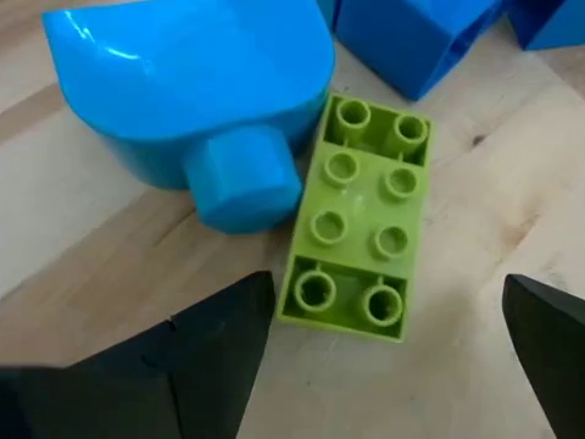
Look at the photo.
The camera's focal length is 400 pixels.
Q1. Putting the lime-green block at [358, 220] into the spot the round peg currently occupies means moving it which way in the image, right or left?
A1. left

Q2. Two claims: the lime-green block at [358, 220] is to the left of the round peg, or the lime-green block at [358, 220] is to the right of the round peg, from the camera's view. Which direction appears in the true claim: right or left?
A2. right

